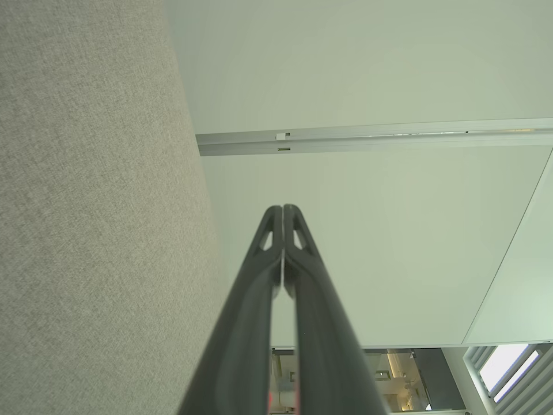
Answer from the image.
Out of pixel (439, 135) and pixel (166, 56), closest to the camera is pixel (166, 56).
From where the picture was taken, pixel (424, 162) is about 70.3 cm away.
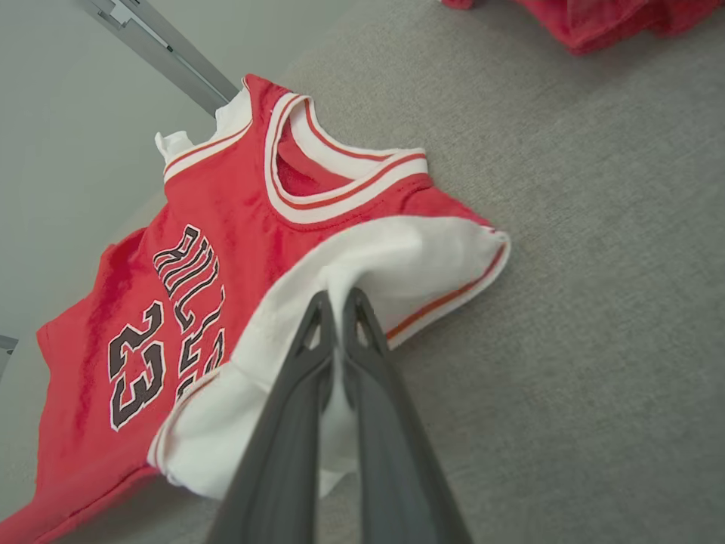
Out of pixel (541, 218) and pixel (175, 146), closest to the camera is pixel (541, 218).
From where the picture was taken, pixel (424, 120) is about 21.8 cm away.
